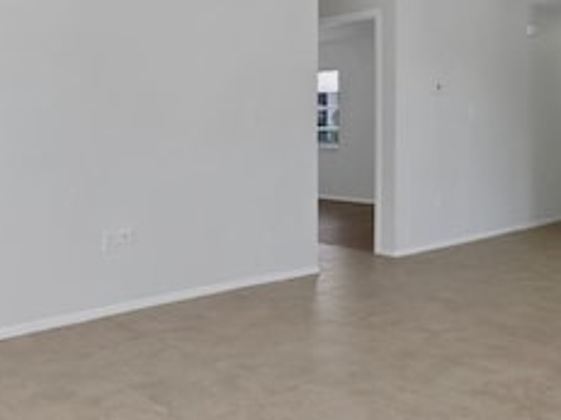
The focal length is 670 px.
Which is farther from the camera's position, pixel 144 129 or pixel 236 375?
pixel 144 129

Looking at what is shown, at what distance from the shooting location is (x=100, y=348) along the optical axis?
3.53m

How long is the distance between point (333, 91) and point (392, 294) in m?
6.30

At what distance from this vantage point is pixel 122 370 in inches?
128

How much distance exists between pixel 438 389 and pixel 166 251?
193 centimetres

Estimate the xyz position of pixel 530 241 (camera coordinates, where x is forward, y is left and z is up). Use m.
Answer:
(7.21, -2.44, -0.27)

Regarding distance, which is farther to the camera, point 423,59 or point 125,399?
point 423,59

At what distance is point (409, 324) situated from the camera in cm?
417

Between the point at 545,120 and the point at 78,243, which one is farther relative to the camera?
the point at 545,120

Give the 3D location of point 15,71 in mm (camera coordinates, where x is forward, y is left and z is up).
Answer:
(3477, 1456, 758)

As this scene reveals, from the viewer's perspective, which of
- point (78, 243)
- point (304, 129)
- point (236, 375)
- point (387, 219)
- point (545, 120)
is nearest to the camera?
point (236, 375)

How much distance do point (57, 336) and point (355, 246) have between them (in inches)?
145

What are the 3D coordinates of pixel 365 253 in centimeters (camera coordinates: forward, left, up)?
(642, -73, -37)

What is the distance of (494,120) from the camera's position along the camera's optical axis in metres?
7.42

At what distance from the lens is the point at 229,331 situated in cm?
389

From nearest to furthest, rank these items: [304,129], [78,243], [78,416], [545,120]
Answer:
[78,416] → [78,243] → [304,129] → [545,120]

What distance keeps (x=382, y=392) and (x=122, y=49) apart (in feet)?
7.89

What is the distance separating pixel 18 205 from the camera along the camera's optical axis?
3579mm

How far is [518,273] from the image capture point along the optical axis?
18.6ft

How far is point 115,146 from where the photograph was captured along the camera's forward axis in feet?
13.1

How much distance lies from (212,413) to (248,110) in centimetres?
250

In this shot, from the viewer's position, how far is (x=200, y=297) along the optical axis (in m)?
4.57

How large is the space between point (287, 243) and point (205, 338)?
160cm
